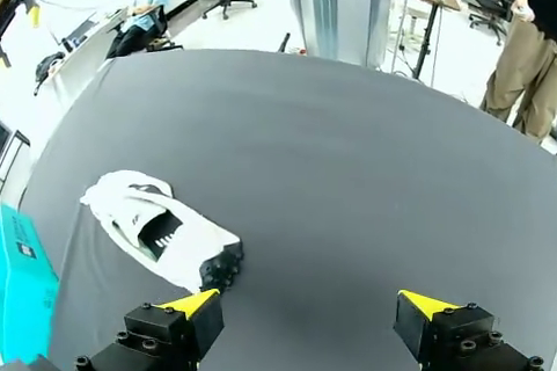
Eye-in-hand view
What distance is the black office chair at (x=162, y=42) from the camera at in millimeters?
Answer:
1857 millimeters
